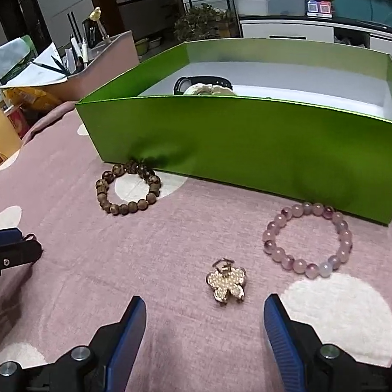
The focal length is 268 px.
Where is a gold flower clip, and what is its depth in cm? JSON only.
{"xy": [227, 284], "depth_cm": 13.8}
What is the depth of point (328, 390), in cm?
6.1
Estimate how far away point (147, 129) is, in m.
0.20
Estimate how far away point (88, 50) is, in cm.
43.9
